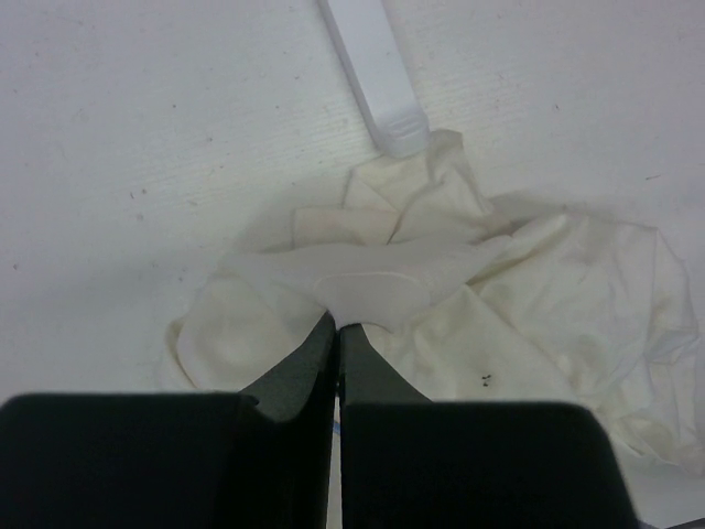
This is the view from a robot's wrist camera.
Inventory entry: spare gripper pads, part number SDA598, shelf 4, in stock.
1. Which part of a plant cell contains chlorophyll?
The chloroplast
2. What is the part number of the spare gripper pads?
The part number of the spare gripper pads is SDA598.
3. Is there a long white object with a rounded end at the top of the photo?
Yes, a long white object with a rounded end is at the top.
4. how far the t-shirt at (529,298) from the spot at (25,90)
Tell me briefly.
It's about 31.6 cm.
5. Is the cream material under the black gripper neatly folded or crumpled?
Crumpled
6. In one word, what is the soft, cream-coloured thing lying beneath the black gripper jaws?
Cloth
